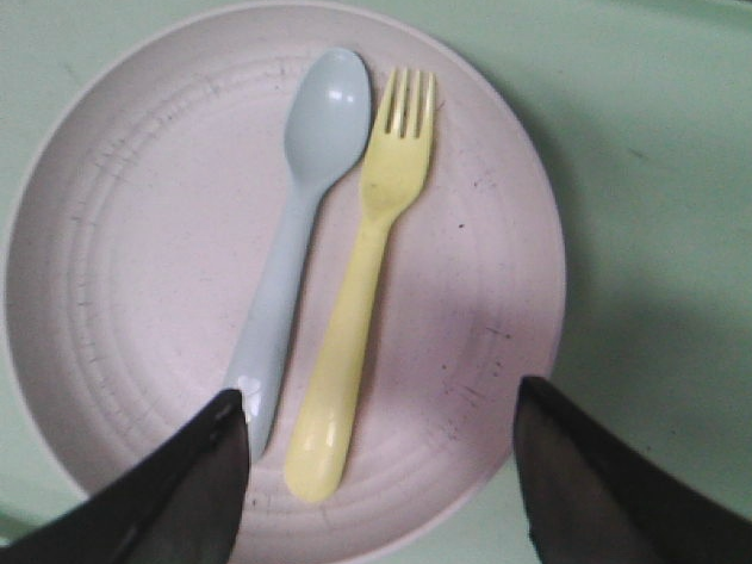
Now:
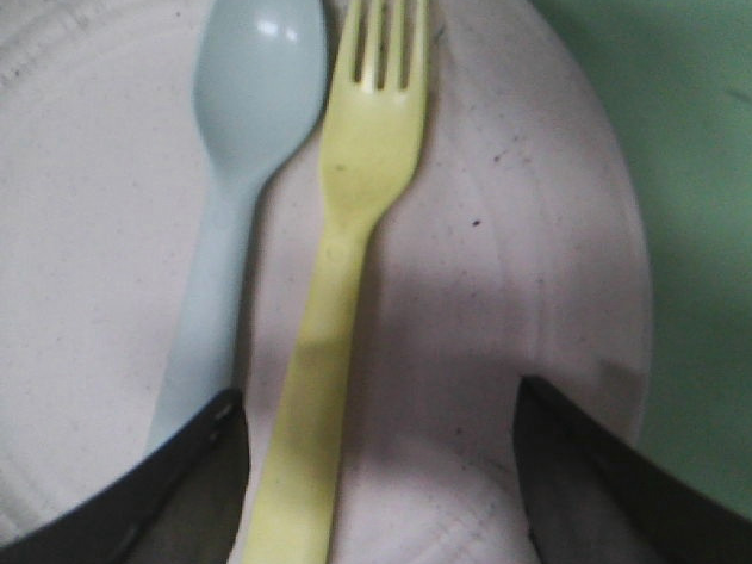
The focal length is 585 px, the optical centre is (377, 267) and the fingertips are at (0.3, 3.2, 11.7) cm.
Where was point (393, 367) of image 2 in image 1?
[401, 320]
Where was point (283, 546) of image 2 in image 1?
[318, 438]
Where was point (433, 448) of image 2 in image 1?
[425, 378]
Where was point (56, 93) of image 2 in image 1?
[193, 132]
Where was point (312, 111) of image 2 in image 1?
[358, 149]
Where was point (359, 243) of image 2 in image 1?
[382, 234]
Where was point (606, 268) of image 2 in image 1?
[541, 257]
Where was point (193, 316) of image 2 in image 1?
[269, 279]
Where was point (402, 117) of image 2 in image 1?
[414, 155]
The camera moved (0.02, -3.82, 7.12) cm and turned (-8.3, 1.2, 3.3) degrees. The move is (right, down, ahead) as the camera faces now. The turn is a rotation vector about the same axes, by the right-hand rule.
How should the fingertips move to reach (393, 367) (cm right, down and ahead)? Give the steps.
Same point in image 1: (401, 320)
Lens distortion: small
Corrected for the turn = (401, 320) rotated by (8.3, -1.2, -3.3) degrees = (389, 234)
Disparity in y = 234 - 367 = -133 px
Pixels from centre = 234 - 267 = -33 px
Depth = (focal length · move down - pixels from centre · move ahead) / disparity = (585 · (-3.82) - (-33) · 7.12) / (-133) = (-2234.7 - (-234.96)) / (-133) = -1999.74 / (-133) = 15.0 cm
Right of the camera = (x - centre x) · depth / focal length = (393 - 377) · 15.0 / 585 = 0.4 cm
Down from the camera = (y - centre y) · depth / focal length = (367 - 267) · 15.0 / 585 = 2.6 cm
From the fingertips = (right, down, depth) - fingertips = (0.4, 2.6, 15.0) - (0.3, 3.2, 11.7) = (0.1, -0.6, 3.3) cm
If I closed now, would that point be between the fingertips? no
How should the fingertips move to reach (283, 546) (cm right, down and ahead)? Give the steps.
Same point in image 1: (318, 438)
Lens distortion: small
Corrected for the turn = (318, 438) rotated by (8.3, -1.2, -3.3) degrees = (315, 353)
Disparity in y = 353 - 546 = -193 px
Pixels from centre = 353 - 267 = 86 px
Depth = (focal length · move down - pixels from centre · move ahead) / disparity = (585 · (-3.82) - 86 · 7.12) / (-193) = (-2234.7 - 612.32) / (-193) = -2847.02 / (-193) = 14.8 cm
Right of the camera = (x - centre x) · depth / focal length = (283 - 377) · 14.8 / 585 = -2.4 cm
Down from the camera = (y - centre y) · depth / focal length = (546 - 267) · 14.8 / 585 = 7.1 cm
From the fingertips = (right, down, depth) - fingertips = (-2.4, 7.1, 14.8) - (0.3, 3.2, 11.7) = (-2.7, 3.9, 3.1) cm
If I closed now, would that point be between the fingertips? no
